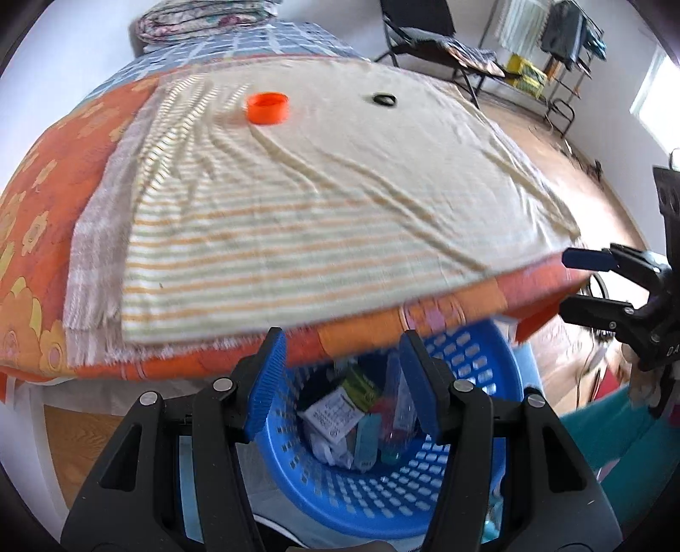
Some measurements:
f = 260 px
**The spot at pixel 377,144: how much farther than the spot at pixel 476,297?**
6.6 cm.

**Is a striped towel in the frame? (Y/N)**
Y.

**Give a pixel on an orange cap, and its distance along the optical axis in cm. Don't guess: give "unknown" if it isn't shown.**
268,108, 22.7 cm

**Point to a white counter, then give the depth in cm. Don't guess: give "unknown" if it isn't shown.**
unknown

